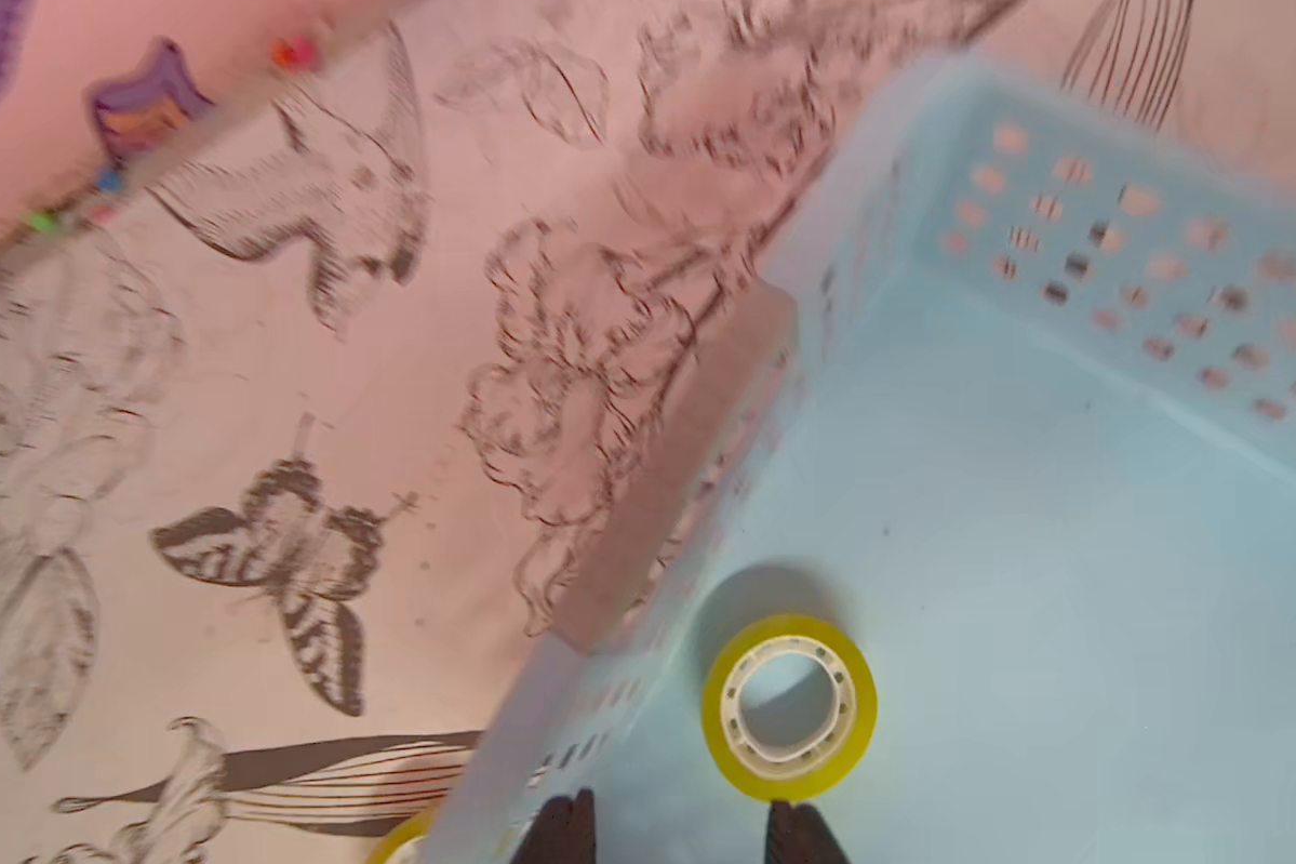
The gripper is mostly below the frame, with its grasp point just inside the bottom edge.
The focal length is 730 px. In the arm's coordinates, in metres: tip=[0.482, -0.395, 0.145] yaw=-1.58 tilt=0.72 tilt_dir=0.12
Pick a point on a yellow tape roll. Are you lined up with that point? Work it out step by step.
Yellow tape roll: at (777, 772)
Where the gripper would land, going straight down: (727, 725)
Offset right in the picture ≈ 0.013 m
Offset up in the picture ≈ -0.012 m
Picture right, in the arm's axes = (cos(yaw), sin(yaw)) = (cos(-1.58), sin(-1.58)) = (-0.009, -1.000)
Picture up, in the arm's axes = (-sin(yaw), cos(yaw)) = (1.000, -0.009)
Move = offset right · picture right + offset up · picture up = 0.013 · (-0.009, -1.000) + (-0.012) · (1.000, -0.009) = (-0.012, -0.013) m
Goal = tip + move = (0.482, -0.395) + (-0.012, -0.013) = (0.470, -0.408) m
Distance to move = √((-0.012)² + (-0.013)²) = 0.018 m
Lined up (within 0.02 m)? 0.018 < 0.02, so yes
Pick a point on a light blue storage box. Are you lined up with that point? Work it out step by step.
Light blue storage box: at (1274, 560)
Where the gripper would land, going straight down: (727, 725)
Offset right in the picture ≈ 0.150 m
Offset up in the picture ≈ 0.041 m
Picture right, in the arm's axes = (cos(yaw), sin(yaw)) = (cos(-1.58), sin(-1.58)) = (-0.009, -1.000)
Picture up, in the arm's axes = (-sin(yaw), cos(yaw)) = (1.000, -0.009)
Move = offset right · picture right + offset up · picture up = 0.150 · (-0.009, -1.000) + 0.041 · (1.000, -0.009) = (0.040, -0.150) m
Goal = tip + move = (0.482, -0.395) + (0.040, -0.150) = (0.522, -0.545) m
Distance to move = √(0.040² + (-0.150)²) = 0.155 m
Lined up (within 0.02 m)? 0.155 ≥ 0.02, so no
